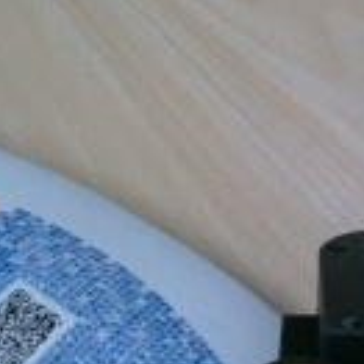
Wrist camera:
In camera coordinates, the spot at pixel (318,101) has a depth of 16.4cm.
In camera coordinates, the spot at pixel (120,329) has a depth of 11.8cm.
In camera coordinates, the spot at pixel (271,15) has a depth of 18.5cm.
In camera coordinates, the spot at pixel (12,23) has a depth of 20.9cm.
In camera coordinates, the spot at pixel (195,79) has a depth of 17.9cm.
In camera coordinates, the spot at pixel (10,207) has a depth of 14.1cm.
